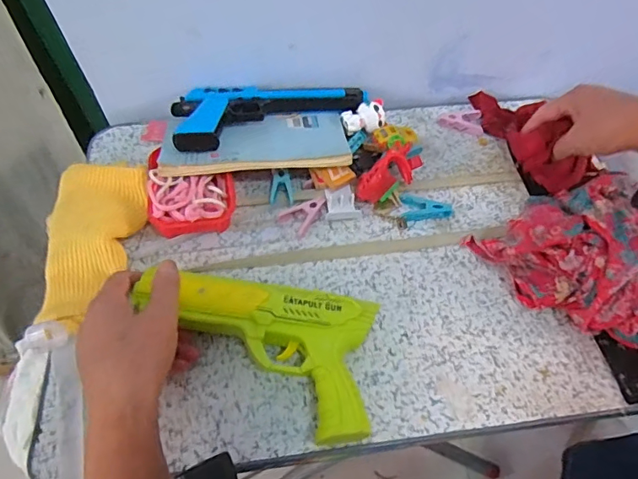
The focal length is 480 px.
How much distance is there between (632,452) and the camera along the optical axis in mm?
574

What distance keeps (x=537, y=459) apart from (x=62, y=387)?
678 millimetres

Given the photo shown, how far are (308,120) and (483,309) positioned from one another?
285 mm

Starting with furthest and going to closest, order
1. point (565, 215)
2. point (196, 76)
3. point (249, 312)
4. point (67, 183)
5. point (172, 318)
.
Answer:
point (196, 76) → point (67, 183) → point (565, 215) → point (249, 312) → point (172, 318)

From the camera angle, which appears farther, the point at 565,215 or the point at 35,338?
the point at 565,215

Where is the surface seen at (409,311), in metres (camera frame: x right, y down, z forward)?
(0.085, 0.067, 0.452)

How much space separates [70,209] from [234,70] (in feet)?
0.768

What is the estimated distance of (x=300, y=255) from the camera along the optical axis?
0.481m

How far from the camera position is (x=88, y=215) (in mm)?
468

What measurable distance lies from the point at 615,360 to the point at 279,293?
302mm

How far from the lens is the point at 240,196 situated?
52.4 centimetres

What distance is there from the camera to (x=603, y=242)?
1.321 feet

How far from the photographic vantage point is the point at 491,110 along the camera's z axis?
1.939ft

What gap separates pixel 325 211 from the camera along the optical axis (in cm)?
51.0

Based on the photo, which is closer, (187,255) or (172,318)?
(172,318)

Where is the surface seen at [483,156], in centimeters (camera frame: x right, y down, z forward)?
(19.3, -9.8, 56.8)

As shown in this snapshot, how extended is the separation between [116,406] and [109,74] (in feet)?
1.253

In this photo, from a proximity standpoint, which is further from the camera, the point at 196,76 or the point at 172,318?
the point at 196,76

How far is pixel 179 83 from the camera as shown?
0.552 m

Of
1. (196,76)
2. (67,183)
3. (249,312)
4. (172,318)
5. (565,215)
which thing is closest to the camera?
(172,318)

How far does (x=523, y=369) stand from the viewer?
42.2 cm

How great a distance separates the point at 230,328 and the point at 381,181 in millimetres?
221

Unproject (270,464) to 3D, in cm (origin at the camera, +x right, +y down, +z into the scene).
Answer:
(-3.8, 17.5, 37.7)
